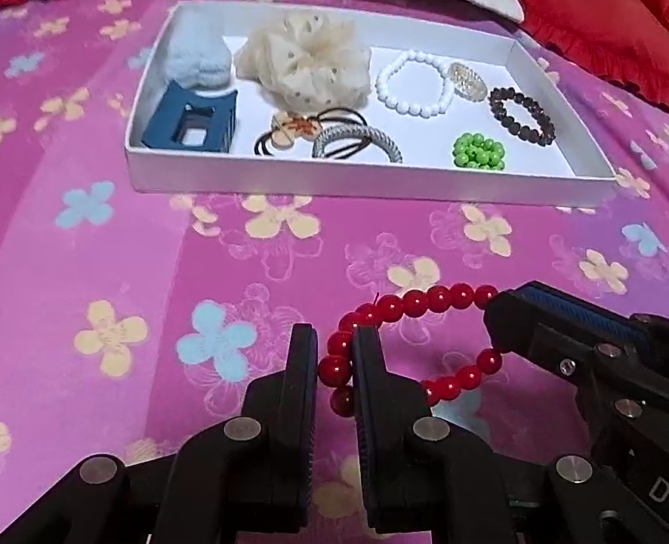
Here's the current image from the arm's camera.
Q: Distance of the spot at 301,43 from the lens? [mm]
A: 329 mm.
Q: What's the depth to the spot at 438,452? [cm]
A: I'd estimate 8 cm.
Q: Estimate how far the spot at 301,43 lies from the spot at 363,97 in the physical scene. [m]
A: Roughly 0.07 m in a straight line.
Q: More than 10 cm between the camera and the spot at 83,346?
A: yes
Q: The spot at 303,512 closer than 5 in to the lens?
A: yes
